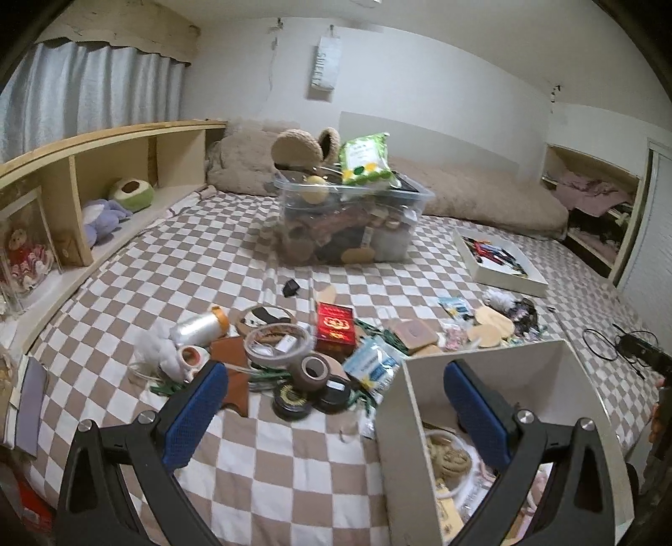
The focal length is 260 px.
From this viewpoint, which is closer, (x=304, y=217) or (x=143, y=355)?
(x=143, y=355)

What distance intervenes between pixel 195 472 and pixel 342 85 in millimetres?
1468

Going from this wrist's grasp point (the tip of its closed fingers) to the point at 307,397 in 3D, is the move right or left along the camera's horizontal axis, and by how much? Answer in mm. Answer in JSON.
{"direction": "left", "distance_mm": 31}

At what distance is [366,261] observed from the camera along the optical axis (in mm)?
641

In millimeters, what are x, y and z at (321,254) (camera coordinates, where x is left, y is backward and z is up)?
(28, -610, 80)

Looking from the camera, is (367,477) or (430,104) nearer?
(367,477)

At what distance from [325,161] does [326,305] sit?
0.31 meters

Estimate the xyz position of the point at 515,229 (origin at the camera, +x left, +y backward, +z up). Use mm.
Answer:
(-923, -1052, 297)

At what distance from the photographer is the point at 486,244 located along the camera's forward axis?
0.83 metres

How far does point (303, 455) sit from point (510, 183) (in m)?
1.61

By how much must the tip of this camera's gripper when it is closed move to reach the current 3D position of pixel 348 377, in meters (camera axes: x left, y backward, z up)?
(-0.021, -0.200, -0.085)

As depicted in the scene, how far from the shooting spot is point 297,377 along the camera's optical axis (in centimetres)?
28.3

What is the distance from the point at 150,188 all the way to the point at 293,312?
0.68m

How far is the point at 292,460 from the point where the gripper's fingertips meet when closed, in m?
0.18

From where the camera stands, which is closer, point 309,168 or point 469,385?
point 469,385

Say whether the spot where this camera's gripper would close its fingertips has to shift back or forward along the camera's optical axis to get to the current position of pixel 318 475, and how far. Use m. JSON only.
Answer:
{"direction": "forward", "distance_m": 0.082}

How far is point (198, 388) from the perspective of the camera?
0.08m

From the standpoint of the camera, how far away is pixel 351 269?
0.60 meters

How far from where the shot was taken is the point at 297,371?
0.28 m

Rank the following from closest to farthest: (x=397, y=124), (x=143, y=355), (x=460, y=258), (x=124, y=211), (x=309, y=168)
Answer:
1. (x=143, y=355)
2. (x=309, y=168)
3. (x=124, y=211)
4. (x=460, y=258)
5. (x=397, y=124)

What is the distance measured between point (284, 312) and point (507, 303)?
48.6 cm

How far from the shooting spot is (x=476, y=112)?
1.05 metres

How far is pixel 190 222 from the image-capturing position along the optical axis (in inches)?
26.21

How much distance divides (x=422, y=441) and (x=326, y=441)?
0.14 metres

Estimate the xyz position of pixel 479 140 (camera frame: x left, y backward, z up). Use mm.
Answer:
(-855, -1146, 867)

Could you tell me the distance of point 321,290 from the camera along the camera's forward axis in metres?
0.52

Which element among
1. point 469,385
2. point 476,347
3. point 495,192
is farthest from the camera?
point 495,192
